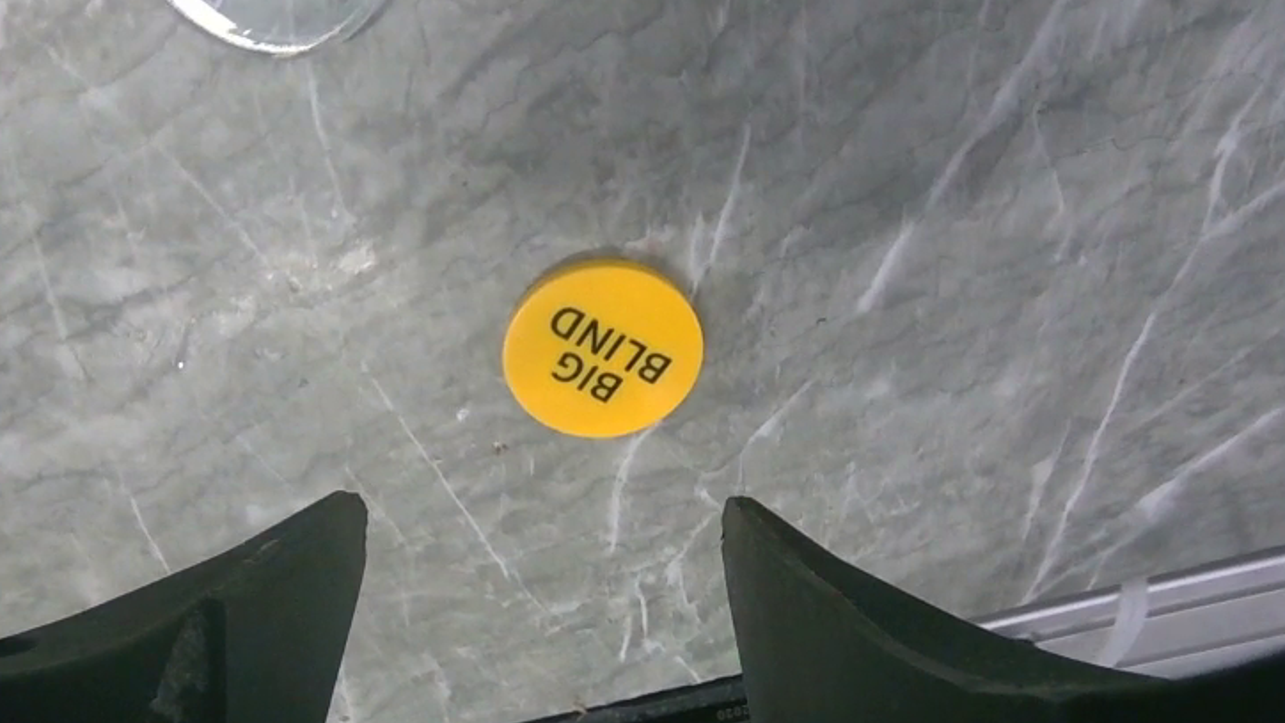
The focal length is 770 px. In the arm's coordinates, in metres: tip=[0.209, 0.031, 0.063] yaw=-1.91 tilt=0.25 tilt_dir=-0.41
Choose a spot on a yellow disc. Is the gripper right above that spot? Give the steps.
Yellow disc: pixel (604, 327)
Going straight down, the gripper lands at: (544, 357)
Offset right in the image: about 0.015 m
Offset up in the image: about 0.008 m
Image right, in the arm's axes = (cos(yaw), sin(yaw)) = (cos(-1.91), sin(-1.91)) = (-0.333, -0.943)
Image up, in the arm's axes = (-sin(yaw), cos(yaw)) = (0.943, -0.333)
Move = offset right * image right + offset up * image up = 0.015 * (-0.333, -0.943) + 0.008 * (0.943, -0.333) = (0.003, -0.017) m
New position = tip + move = (0.209, 0.031) + (0.003, -0.017) = (0.212, 0.014) m
Length of the move = sqrt(0.003^2 + (-0.017)^2) = 0.017 m
Lined up (within 0.02 m)? 0.017 < 0.02, so yes
